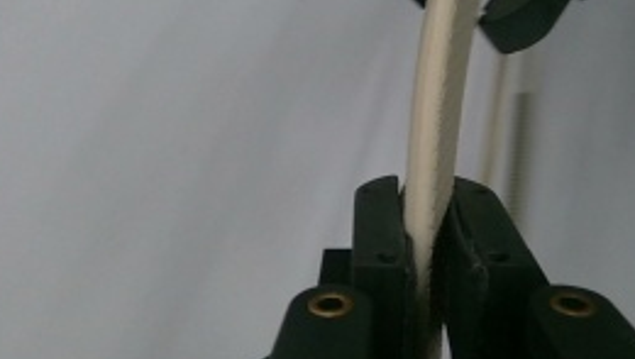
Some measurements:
How much farther than the surface at 479,230 is the surface at 467,162 from the camera? [mm] Digits only. Answer: 152
how far away is the surface at 335,162 from the camera in this shot
[mm] Digits only. Answer: 246
i need the depth for the surface at 72,308
[mm] Digits only. Answer: 232
Between the surface at 526,299 and the surface at 86,343, what's closest to the camera? Answer: surface at 526,299
is the surface at 277,174 further away than 160 mm from cam
True or false? Answer: True
